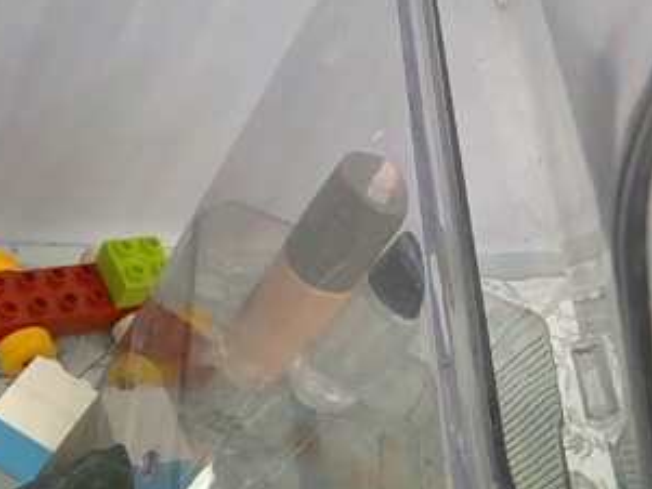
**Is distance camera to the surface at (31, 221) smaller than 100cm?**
yes

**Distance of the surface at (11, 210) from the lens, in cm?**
around 52.1cm

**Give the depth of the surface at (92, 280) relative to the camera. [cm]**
around 50.7cm

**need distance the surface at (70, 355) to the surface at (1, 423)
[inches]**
around 4.1in

